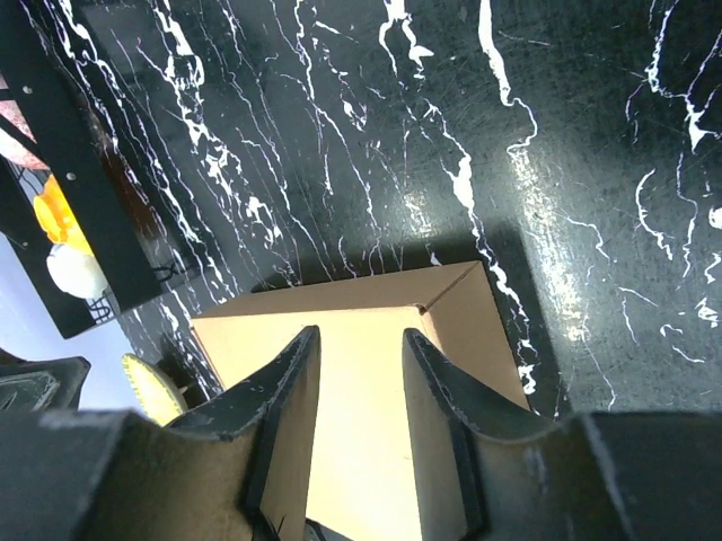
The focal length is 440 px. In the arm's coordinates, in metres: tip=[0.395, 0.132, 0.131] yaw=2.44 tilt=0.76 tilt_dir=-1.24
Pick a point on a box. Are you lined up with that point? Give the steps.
Box: pixel (362, 493)
Spot straight below the gripper: (506, 224)
Error right in the image ≈ -0.054 m
Error up in the image ≈ -0.210 m
Image right, in the arm's axes = (cos(yaw), sin(yaw)) = (cos(2.44), sin(2.44)) = (-0.764, 0.645)
Image up, in the arm's axes = (-sin(yaw), cos(yaw)) = (-0.645, -0.764)
Move = error right · image right + error up · image up = -0.054 · (-0.764, 0.645) + (-0.210) · (-0.645, -0.764) = (0.177, 0.126) m
New position = tip + move = (0.395, 0.132) + (0.177, 0.126) = (0.572, 0.258) m
Length of the move = √(0.177² + 0.126²) = 0.217 m
Lined up (within 0.02 m)? 0.217 ≥ 0.02, so no
